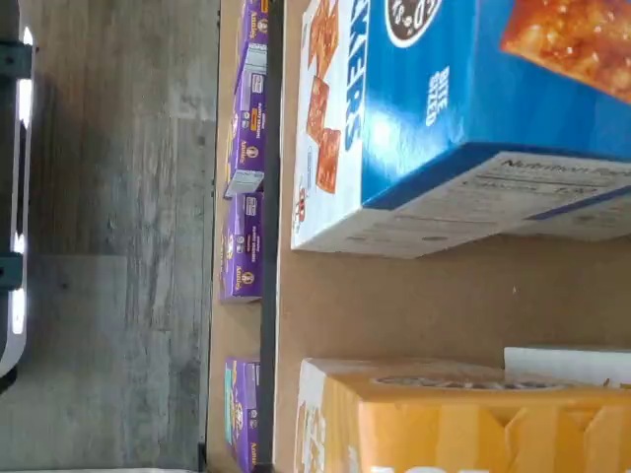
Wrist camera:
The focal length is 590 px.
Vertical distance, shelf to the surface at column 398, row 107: 0.166 m.
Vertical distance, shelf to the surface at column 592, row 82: 0.217 m.
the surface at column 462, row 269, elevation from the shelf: 0.000 m.
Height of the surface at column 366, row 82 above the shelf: 0.133 m.
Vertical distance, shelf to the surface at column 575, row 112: 0.216 m.
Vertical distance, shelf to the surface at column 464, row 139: 0.210 m.
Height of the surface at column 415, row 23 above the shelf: 0.174 m.
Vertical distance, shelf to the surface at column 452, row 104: 0.203 m.
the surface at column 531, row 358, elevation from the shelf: 0.029 m.
